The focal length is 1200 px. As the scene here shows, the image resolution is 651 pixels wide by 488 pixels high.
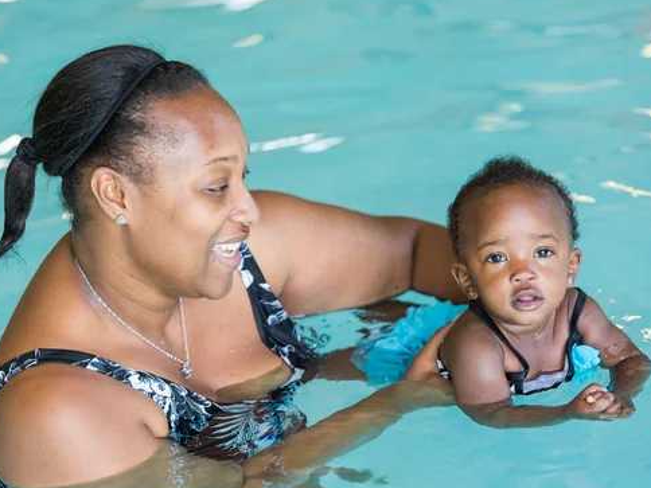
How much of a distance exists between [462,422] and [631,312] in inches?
33.6

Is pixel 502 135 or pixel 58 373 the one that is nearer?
pixel 58 373

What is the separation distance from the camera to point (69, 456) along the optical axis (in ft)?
8.30

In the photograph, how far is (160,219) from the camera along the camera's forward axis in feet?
8.73

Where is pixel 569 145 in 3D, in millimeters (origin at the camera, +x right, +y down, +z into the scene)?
(990, -398, 4885)

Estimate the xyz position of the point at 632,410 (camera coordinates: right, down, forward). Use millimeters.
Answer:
(716, 389, 2805)

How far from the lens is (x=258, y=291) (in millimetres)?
3202

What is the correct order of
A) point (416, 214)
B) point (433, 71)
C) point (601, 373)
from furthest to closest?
1. point (433, 71)
2. point (416, 214)
3. point (601, 373)

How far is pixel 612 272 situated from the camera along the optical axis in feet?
13.2

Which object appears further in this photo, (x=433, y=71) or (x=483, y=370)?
(x=433, y=71)

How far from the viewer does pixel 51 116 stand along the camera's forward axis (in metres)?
2.62

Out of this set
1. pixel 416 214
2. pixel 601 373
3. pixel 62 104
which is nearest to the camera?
pixel 62 104

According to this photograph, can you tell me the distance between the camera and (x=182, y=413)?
2885 mm

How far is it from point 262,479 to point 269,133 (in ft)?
8.46

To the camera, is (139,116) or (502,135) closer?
(139,116)

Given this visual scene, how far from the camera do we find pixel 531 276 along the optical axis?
297cm

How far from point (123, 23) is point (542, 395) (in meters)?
3.45

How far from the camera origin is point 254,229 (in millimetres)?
3213

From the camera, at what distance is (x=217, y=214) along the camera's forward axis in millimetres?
2670

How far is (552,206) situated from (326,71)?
2666mm

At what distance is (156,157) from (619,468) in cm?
140

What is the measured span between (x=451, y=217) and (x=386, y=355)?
43cm

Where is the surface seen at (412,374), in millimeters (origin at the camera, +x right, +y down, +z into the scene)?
(228, 343, 3163)
